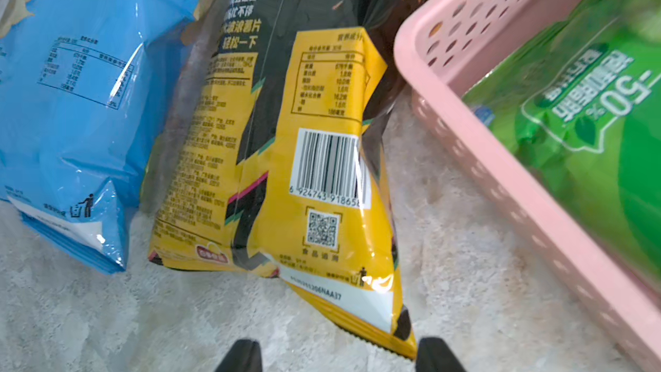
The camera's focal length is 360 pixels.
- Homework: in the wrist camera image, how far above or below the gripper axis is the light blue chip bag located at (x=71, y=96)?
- up 2.8 centimetres
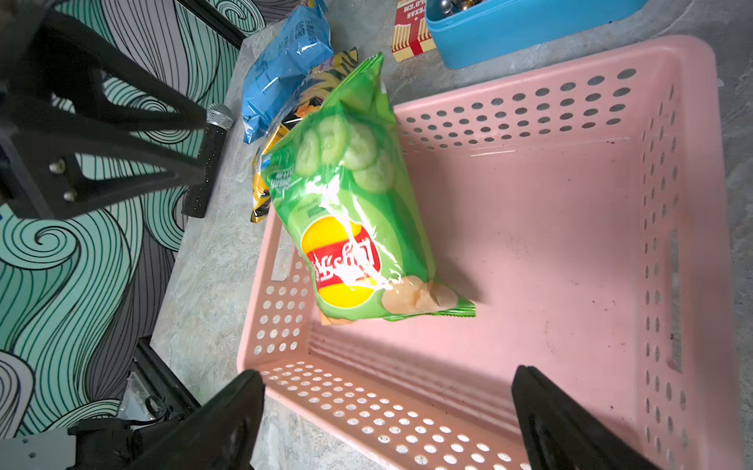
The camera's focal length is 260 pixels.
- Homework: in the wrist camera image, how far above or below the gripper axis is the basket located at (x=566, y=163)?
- up 3.8 centimetres
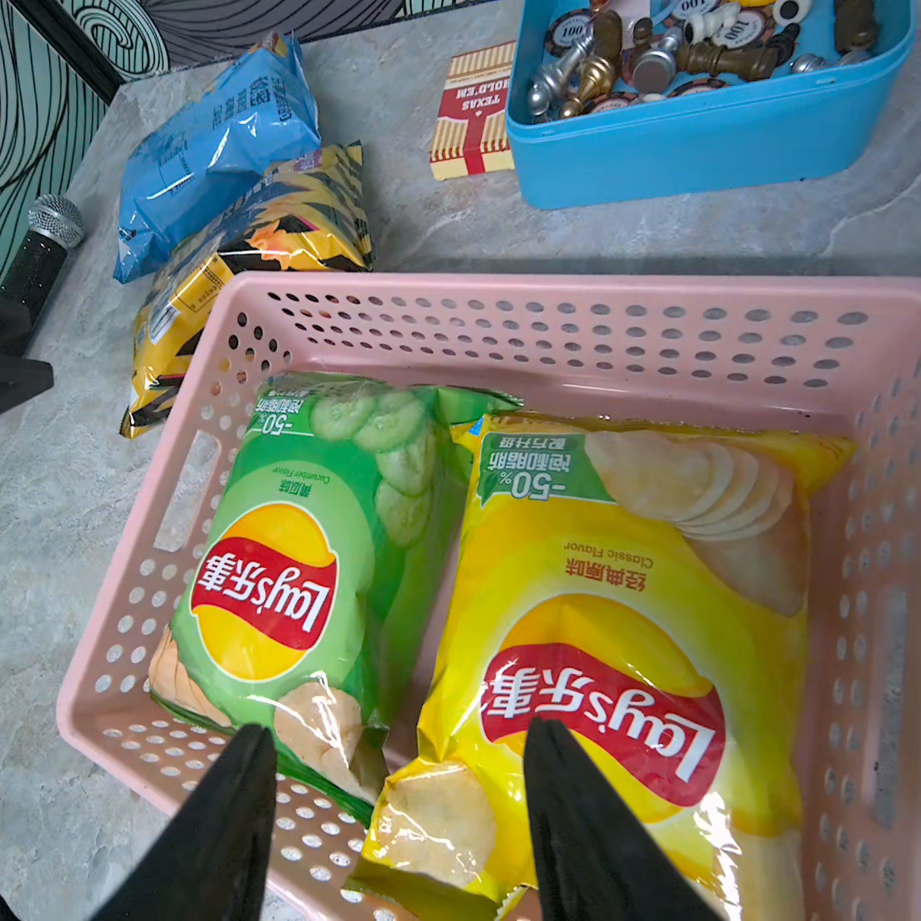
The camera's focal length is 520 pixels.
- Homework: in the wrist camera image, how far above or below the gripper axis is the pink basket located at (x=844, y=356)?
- up 2.8 centimetres
